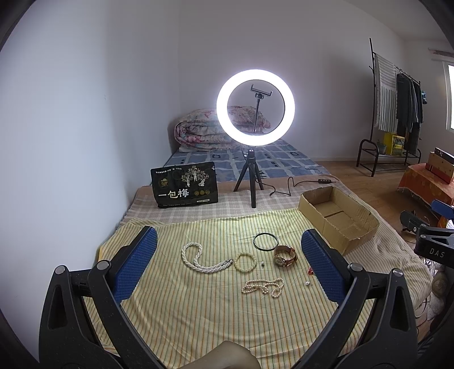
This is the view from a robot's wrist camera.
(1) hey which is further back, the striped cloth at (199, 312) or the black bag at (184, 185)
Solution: The black bag.
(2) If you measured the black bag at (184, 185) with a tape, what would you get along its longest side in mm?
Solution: 236 millimetres.
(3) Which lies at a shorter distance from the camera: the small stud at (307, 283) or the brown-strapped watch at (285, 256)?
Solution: The small stud.
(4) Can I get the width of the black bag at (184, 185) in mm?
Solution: 149 millimetres.
